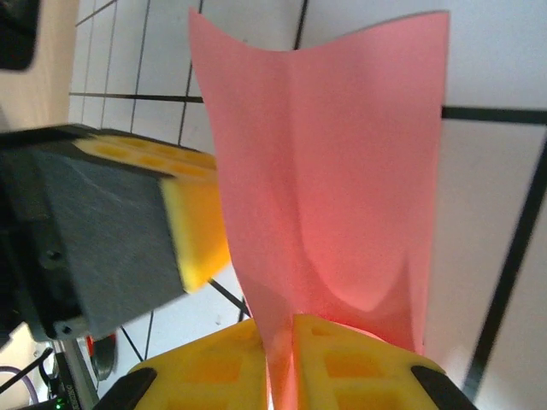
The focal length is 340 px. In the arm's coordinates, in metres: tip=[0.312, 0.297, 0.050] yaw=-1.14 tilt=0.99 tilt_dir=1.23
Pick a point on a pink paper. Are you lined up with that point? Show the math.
Pink paper: at (327, 130)
Where the gripper would land if lowered straight down: (352, 318)
Offset right in the image ≈ -0.003 m
Offset up in the image ≈ 0.067 m
Image right, in the arm's axes = (cos(yaw), sin(yaw)) = (cos(-1.14), sin(-1.14)) = (0.418, -0.909)
Image up, in the arm's axes = (-sin(yaw), cos(yaw)) = (0.909, 0.418)
Move = offset right * image right + offset up * image up = -0.003 * (0.418, -0.909) + 0.067 * (0.909, 0.418) = (0.060, 0.031) m
New position = tip + move = (0.312, 0.297) + (0.060, 0.031) = (0.372, 0.328) m
Length of the move = sqrt(0.060^2 + 0.031^2) = 0.068 m
Lined up (within 0.02 m)? 0.068 >= 0.02, so no
